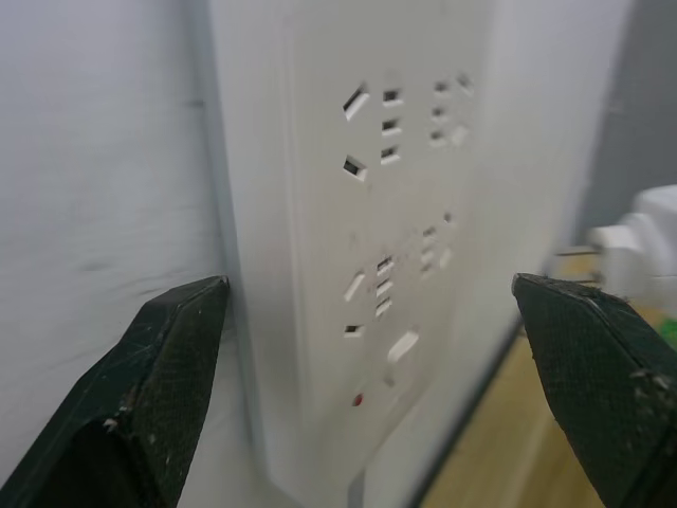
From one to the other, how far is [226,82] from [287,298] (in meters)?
0.044

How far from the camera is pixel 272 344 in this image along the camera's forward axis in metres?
0.096

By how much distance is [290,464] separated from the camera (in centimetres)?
11.3

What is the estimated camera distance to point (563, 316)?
79 mm

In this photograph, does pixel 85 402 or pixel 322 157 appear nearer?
pixel 85 402

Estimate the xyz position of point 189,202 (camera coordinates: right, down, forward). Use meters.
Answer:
(-0.033, -0.012, 0.095)

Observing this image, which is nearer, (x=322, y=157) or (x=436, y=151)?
(x=322, y=157)

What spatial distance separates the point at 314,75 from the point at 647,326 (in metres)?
0.071

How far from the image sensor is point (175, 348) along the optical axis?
0.227ft

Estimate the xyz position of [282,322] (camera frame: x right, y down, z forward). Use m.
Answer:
(-0.012, 0.015, 0.091)

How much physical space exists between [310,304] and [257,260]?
0.015 m

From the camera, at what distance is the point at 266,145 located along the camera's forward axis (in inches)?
3.08

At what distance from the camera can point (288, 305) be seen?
9.0cm

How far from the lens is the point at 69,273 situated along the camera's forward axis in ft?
0.263

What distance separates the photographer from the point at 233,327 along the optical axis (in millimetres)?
102

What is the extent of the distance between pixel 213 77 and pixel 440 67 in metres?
0.056

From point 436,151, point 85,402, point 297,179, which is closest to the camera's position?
point 85,402

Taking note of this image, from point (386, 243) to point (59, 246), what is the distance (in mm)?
71

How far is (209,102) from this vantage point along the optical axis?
86 mm

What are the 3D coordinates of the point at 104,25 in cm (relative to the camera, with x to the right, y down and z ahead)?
(-4.1, -4.0, 7.3)

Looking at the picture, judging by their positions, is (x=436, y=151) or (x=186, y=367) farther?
(x=436, y=151)

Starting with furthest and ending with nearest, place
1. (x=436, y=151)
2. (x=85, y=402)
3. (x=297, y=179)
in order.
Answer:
(x=436, y=151), (x=297, y=179), (x=85, y=402)

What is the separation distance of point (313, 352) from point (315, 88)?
5.7 cm
